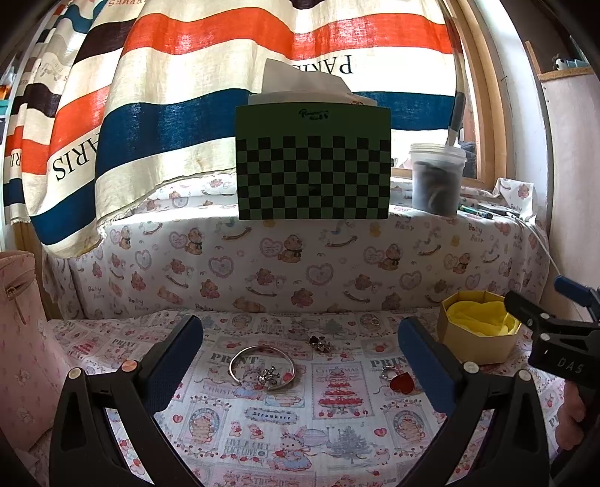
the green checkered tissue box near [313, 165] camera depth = 9 inches
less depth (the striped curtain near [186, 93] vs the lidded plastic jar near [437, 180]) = the striped curtain
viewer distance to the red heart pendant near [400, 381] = 7 inches
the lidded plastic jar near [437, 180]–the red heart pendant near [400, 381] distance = 10 inches
